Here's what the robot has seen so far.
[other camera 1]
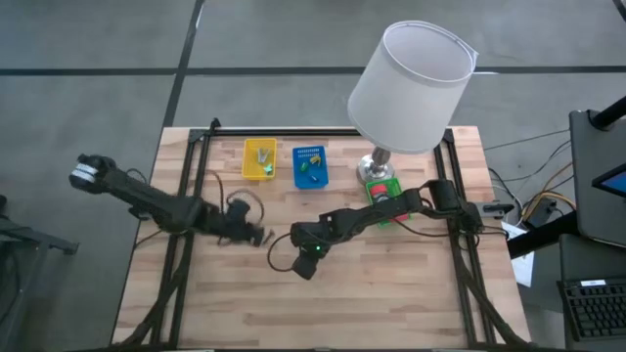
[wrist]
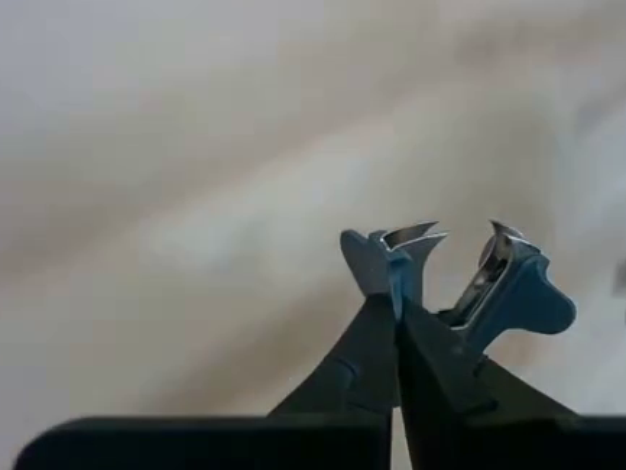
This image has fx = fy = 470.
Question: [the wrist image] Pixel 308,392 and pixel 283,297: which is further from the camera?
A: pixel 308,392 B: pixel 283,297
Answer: B

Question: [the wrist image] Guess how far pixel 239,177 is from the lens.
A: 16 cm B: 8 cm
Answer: A

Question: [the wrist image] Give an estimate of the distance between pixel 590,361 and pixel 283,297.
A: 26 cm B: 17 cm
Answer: B

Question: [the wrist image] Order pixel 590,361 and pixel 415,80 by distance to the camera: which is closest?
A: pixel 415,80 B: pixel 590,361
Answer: A

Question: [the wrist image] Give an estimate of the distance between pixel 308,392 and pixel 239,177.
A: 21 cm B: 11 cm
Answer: B

